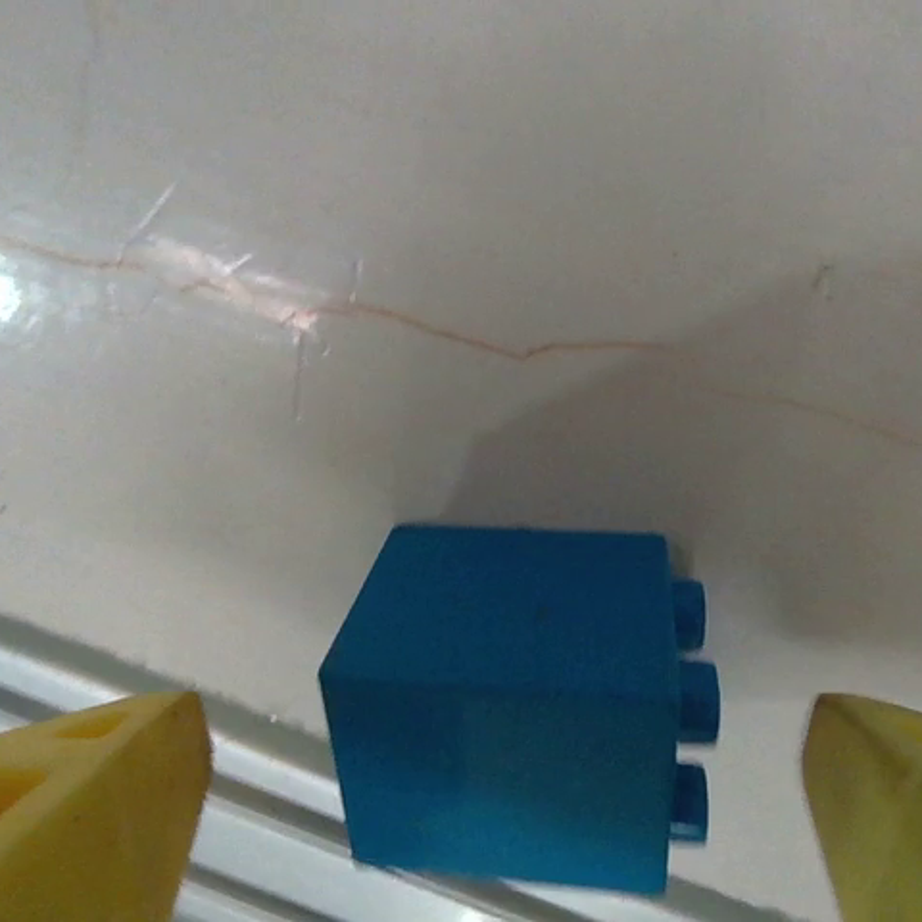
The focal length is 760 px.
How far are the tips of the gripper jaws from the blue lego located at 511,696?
1.8 centimetres
